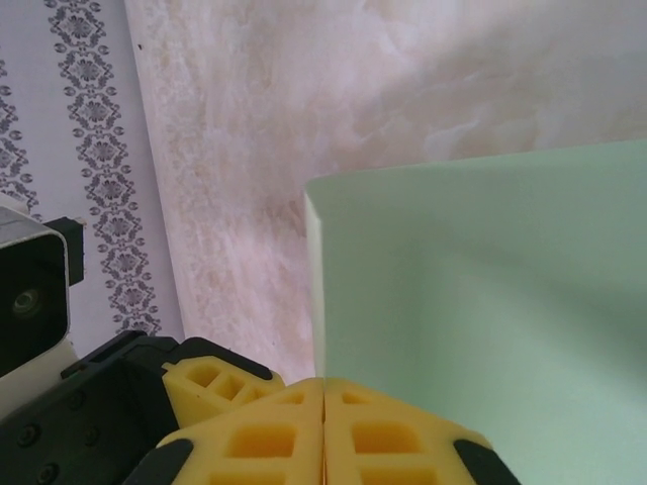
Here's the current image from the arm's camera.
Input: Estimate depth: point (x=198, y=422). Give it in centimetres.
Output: 13.3 cm
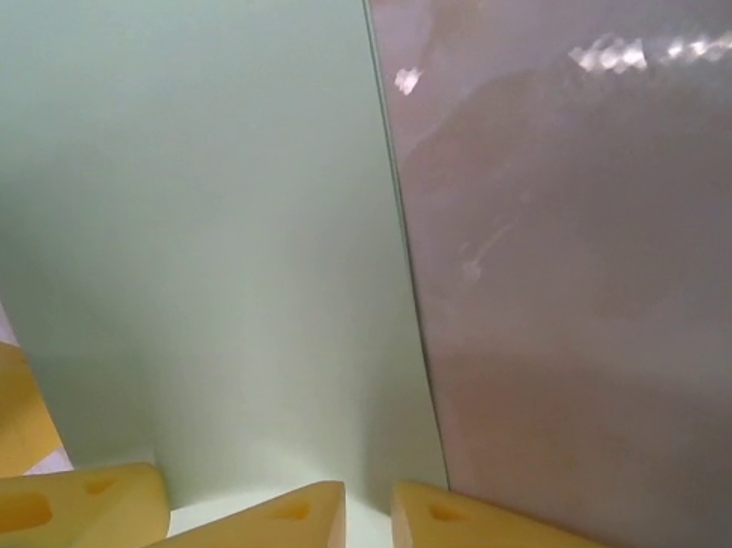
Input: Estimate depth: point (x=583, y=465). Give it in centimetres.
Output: 6.6 cm
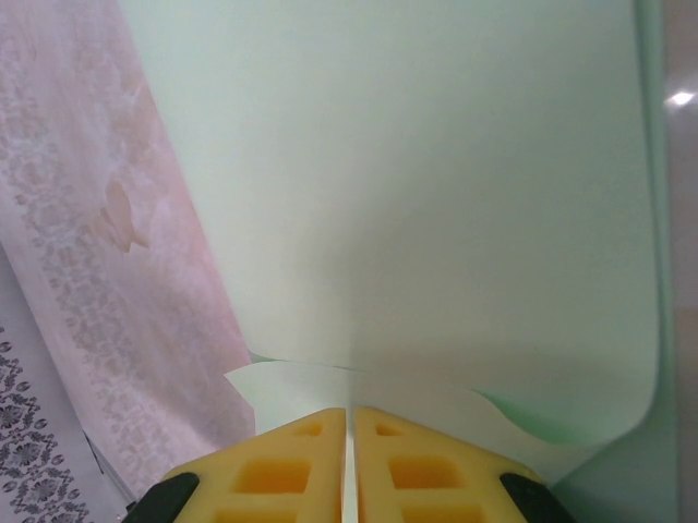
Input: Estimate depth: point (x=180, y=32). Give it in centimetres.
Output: 9.0 cm
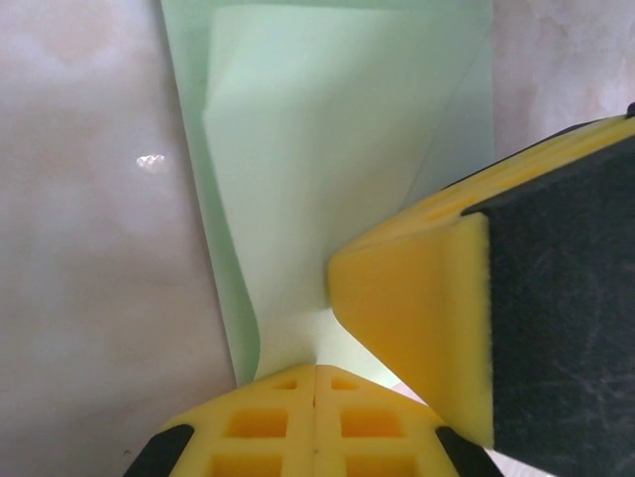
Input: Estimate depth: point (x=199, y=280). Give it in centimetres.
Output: 7.6 cm
